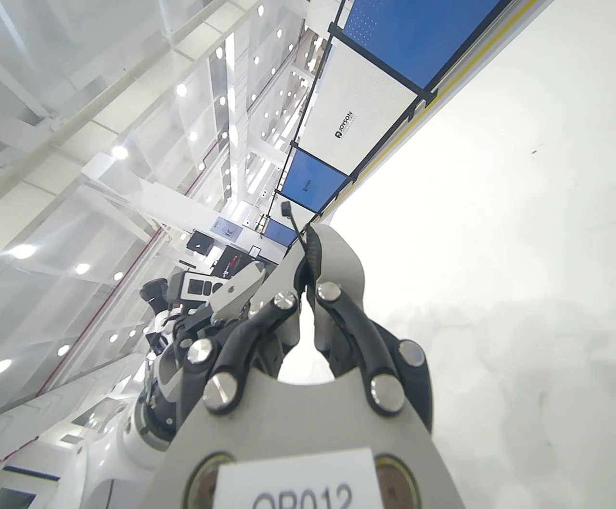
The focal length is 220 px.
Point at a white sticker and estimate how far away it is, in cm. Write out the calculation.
Position in the image: (330, 479)
Opposite edges: (217, 478), (377, 478)
Apparent size = 377 - 217 = 160 px
Real size ≈ 3.5 cm
Distance = focal length · real size / apparent size = 220 · 3.5 / 160 = 4.8 cm
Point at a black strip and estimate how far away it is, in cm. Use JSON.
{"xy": [334, 31], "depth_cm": 178.9}
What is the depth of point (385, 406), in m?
0.057
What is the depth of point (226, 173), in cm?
621.9
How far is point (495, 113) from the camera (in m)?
0.240
